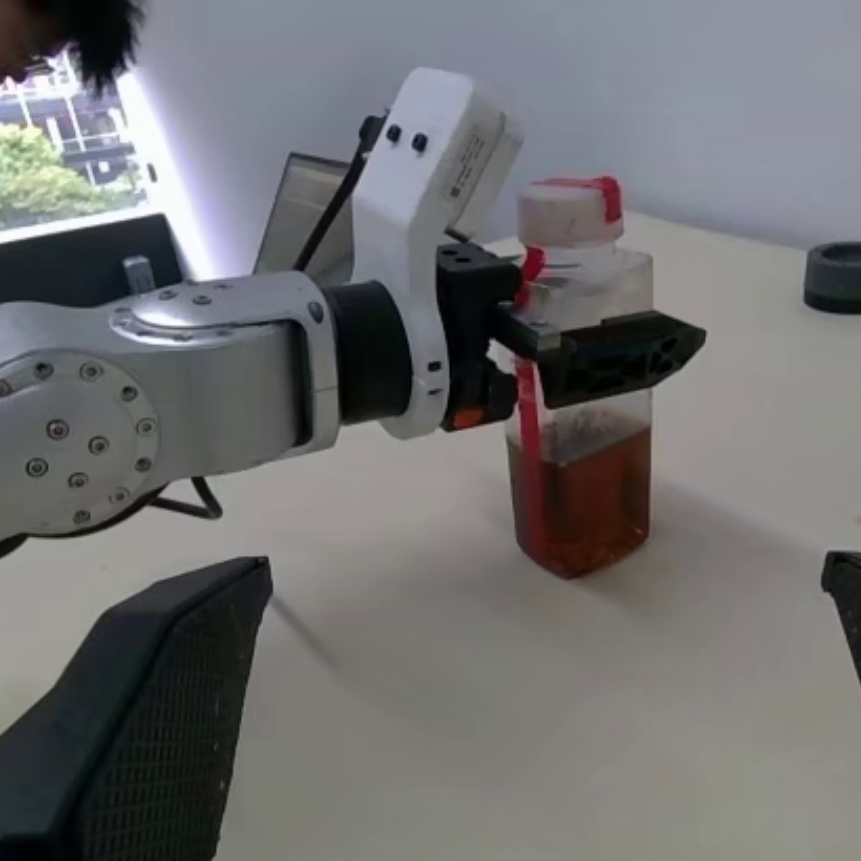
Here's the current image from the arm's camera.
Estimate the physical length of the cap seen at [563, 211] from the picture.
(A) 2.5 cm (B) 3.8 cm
B
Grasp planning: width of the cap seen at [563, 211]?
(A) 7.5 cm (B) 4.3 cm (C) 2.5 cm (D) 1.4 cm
C
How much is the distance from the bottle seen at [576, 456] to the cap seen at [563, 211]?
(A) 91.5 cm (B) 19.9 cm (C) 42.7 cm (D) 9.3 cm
D
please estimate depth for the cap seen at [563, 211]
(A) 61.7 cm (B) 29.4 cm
B
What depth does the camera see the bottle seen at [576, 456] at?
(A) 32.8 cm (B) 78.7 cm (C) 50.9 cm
A
